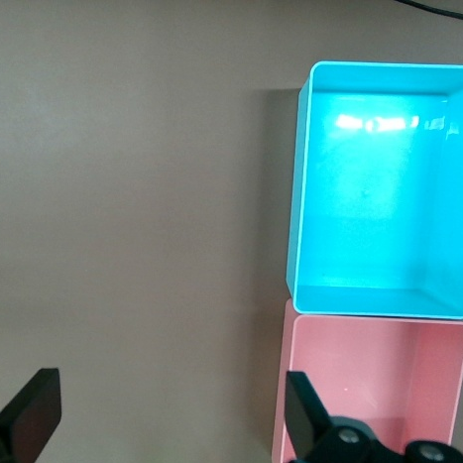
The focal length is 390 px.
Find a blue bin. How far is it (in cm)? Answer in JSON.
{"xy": [399, 139], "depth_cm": 57.3}
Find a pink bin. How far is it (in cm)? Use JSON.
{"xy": [385, 372], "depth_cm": 63.1}
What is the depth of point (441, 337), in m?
0.565
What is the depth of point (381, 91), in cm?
55.6
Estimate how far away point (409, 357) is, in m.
0.626
